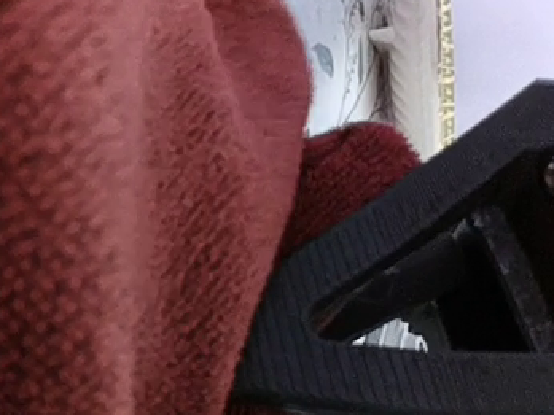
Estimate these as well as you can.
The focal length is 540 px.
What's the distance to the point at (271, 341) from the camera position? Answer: 74 millimetres or so.
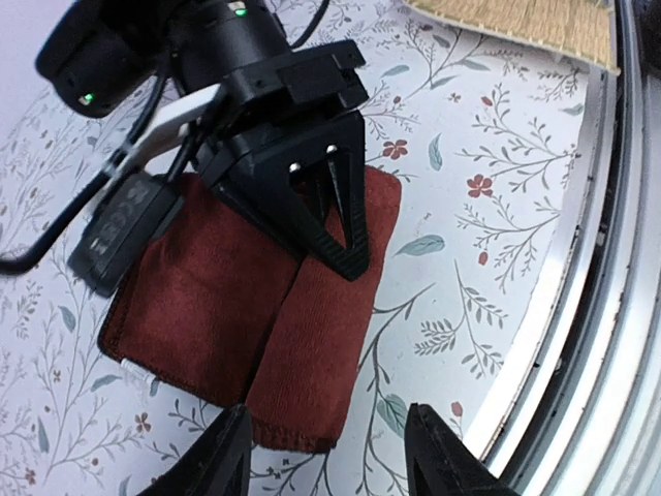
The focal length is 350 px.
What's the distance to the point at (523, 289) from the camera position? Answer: 182 millimetres or so.
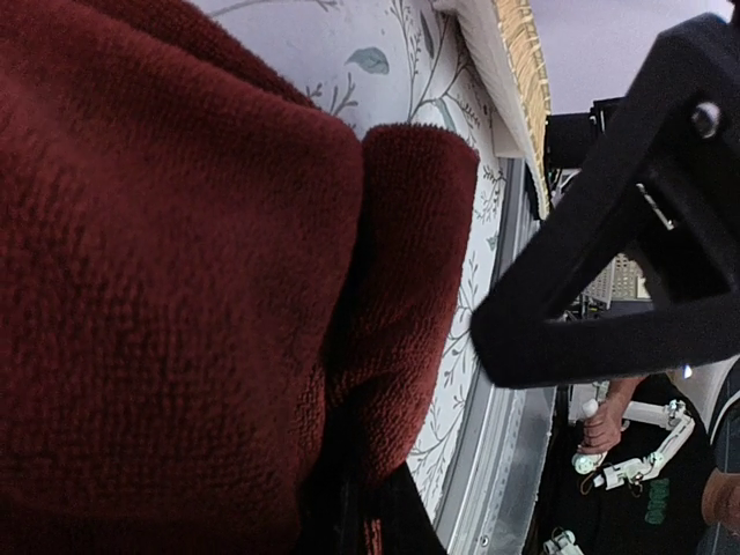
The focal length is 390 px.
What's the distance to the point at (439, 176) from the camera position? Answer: 77 millimetres or so.
